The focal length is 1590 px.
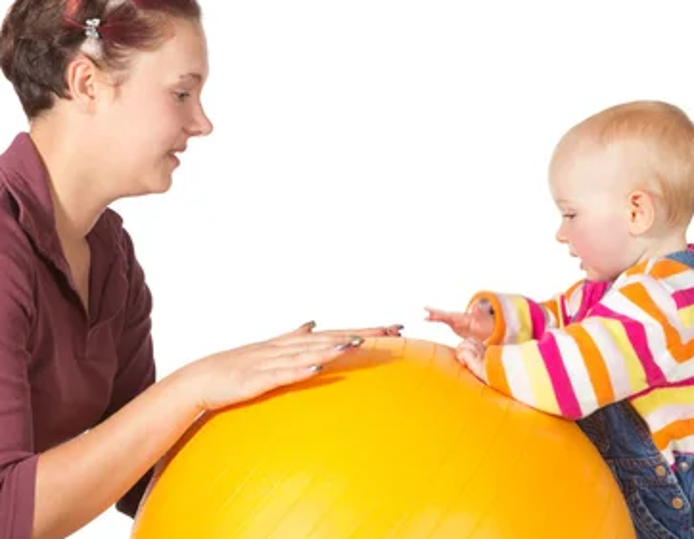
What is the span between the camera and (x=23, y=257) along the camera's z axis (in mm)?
2319

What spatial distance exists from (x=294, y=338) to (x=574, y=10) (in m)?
3.31

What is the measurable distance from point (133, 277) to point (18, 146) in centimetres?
40

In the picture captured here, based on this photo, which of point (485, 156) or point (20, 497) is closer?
point (20, 497)

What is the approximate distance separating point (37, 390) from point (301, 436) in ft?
1.66

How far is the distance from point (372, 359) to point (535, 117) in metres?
3.12

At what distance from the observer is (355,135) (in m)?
5.28

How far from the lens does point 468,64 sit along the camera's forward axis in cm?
533

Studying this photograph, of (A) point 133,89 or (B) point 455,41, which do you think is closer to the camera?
(A) point 133,89

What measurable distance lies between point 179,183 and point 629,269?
9.20 feet

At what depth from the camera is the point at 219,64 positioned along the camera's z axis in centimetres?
525

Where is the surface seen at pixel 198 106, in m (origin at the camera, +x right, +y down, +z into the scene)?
(-0.24, -0.26, 2.57)

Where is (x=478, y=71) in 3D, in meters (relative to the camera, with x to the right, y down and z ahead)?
(0.44, -0.66, 5.32)

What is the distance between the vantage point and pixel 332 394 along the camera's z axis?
7.31ft

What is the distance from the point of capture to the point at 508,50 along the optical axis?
5338mm

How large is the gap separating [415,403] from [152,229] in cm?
305

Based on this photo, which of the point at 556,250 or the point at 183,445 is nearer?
the point at 183,445

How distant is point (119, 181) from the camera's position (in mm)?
2540

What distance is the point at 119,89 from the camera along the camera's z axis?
2480 millimetres

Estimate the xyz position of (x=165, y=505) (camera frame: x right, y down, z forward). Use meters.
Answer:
(-0.26, 0.34, 2.26)

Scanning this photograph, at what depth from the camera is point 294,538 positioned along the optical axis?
2104mm
